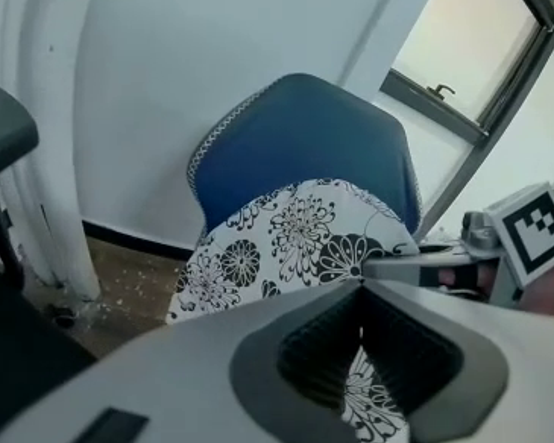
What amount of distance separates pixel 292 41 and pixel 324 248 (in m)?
0.47

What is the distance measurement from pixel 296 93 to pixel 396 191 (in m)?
0.29

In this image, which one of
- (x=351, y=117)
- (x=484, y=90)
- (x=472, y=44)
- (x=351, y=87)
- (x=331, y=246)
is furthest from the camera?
(x=484, y=90)

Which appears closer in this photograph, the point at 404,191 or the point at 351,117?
the point at 351,117

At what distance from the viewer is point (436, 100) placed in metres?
0.74

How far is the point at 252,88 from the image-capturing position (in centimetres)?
51.2

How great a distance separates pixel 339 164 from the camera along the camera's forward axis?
41.3cm

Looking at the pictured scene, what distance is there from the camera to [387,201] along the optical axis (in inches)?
17.23

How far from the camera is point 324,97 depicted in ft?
1.21

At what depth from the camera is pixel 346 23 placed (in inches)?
15.19

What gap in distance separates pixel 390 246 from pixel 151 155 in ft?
2.20

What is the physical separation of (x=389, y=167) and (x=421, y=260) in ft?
0.98

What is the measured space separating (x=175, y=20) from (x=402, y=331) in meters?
0.64

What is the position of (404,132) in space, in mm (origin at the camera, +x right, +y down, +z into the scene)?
(266, -185, 407)

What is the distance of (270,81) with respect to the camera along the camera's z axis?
498 mm

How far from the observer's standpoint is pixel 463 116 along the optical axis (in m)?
0.77

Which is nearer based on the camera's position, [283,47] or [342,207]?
[342,207]

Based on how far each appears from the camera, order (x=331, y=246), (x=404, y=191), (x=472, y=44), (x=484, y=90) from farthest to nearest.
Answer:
1. (x=484, y=90)
2. (x=472, y=44)
3. (x=404, y=191)
4. (x=331, y=246)

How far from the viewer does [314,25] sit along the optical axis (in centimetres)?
39.7

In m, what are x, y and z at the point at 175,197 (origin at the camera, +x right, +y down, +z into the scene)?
(-0.321, -0.064, 0.743)

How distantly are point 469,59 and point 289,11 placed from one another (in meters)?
0.93

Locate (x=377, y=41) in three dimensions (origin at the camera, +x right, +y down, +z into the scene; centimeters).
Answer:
(21.4, -42.6, 39.6)

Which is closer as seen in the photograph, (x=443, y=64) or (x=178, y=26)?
(x=178, y=26)
